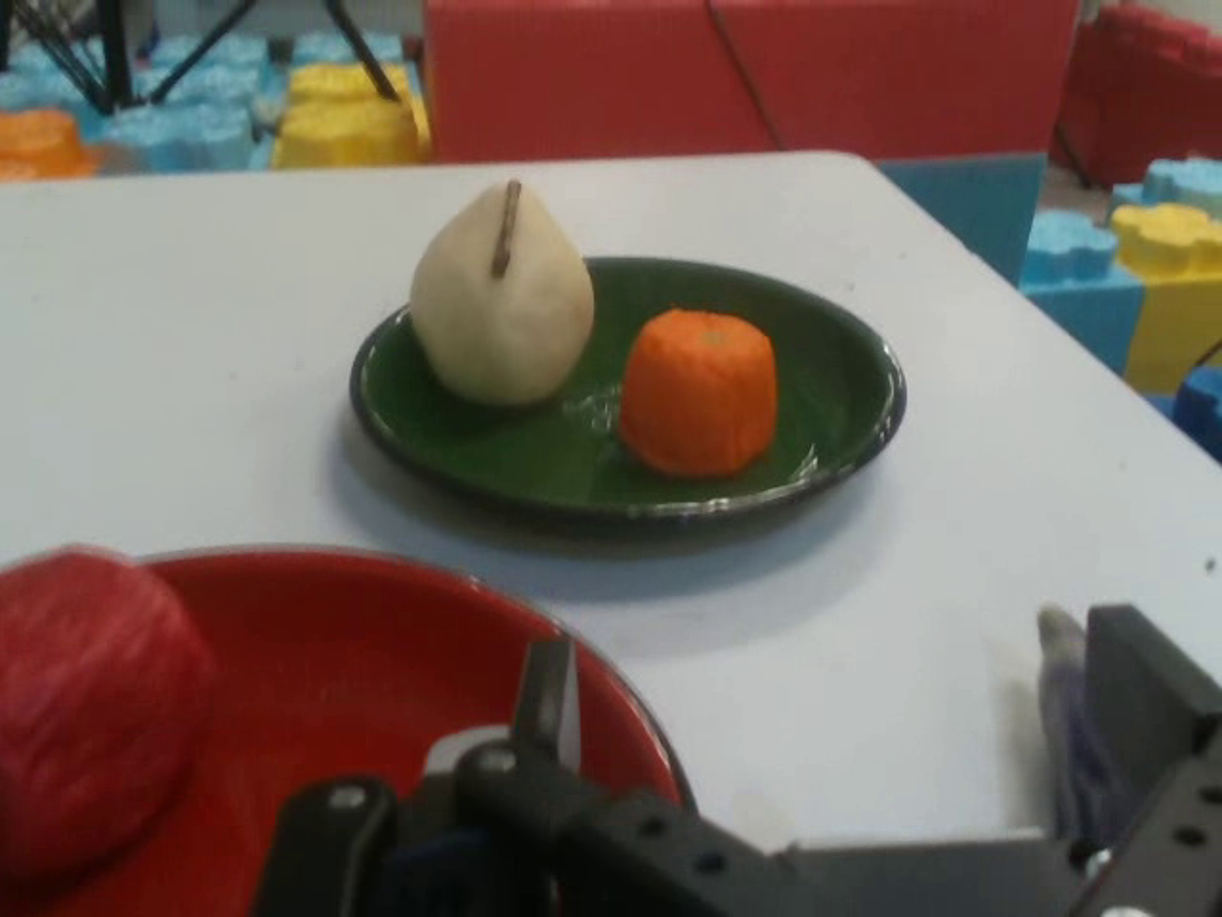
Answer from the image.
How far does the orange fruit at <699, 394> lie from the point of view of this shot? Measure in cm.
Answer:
43.9
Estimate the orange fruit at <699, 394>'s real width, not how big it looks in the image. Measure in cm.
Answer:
6.1
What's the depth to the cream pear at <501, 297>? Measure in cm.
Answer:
45.7
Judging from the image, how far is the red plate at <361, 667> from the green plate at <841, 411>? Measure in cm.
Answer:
23.4
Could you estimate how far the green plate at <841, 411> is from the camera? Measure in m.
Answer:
0.485
